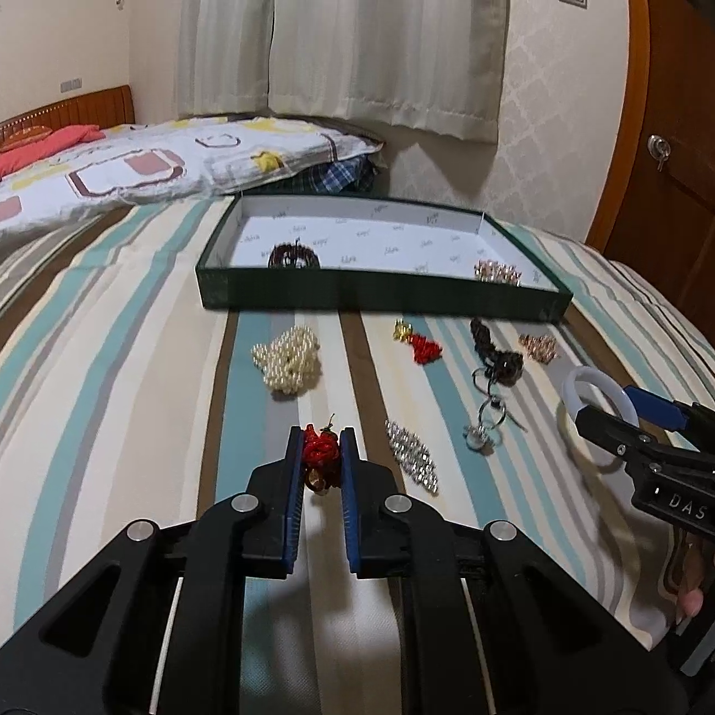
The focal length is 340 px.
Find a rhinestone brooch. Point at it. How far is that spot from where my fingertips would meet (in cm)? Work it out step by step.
Where the fingertips would meet: at (322, 443), depth ≈ 13.1 cm
Rhinestone brooch: at (412, 458), depth ≈ 15.9 cm
Forward = object depth - fingertip depth = 15.9 - 13.1 = 2.8 cm
Right of the fingertips ≈ 4.4 cm
Down from the fingertips ≈ 1.7 cm
Straight-line distance = sqrt(forward^2 + right^2 + down^2) = sqrt(2.8^2 + 4.4^2 + 1.7^2) = 5.5 cm
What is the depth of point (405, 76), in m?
0.735
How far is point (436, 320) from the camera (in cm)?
25.5
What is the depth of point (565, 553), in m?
0.117
